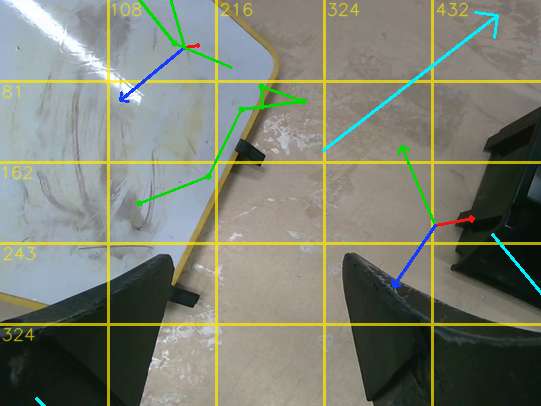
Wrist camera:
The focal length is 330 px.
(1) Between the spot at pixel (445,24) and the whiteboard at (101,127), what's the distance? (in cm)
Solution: 39
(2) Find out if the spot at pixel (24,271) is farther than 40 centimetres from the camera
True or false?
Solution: False
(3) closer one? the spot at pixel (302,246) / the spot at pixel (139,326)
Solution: spot at pixel (139,326)
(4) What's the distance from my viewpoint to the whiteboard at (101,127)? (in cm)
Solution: 26
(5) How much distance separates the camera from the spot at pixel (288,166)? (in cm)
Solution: 34
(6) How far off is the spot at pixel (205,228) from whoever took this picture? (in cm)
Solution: 33
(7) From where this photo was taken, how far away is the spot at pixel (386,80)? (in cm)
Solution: 36
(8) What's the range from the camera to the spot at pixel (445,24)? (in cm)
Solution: 38
